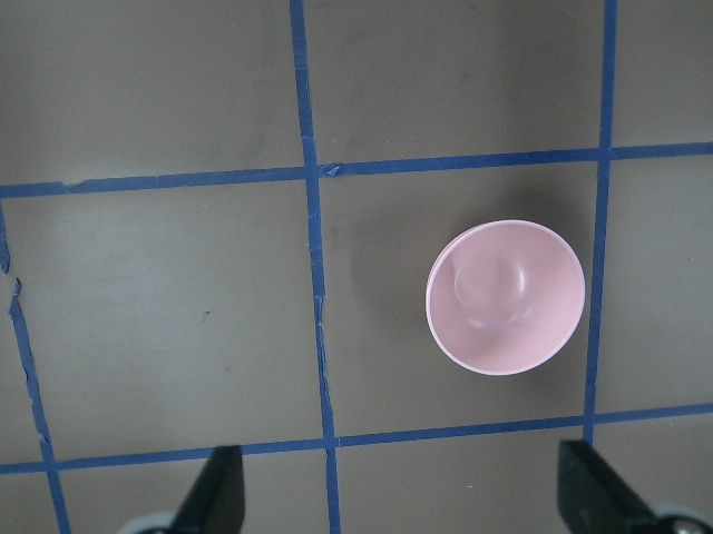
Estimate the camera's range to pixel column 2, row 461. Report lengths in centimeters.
44.4 centimeters
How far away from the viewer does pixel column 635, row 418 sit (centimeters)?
47.4 centimeters
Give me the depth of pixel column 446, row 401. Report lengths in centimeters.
45.7 centimeters
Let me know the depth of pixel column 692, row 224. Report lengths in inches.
17.0 inches
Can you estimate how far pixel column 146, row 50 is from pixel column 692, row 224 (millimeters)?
453 millimeters
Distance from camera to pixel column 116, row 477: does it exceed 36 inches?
no
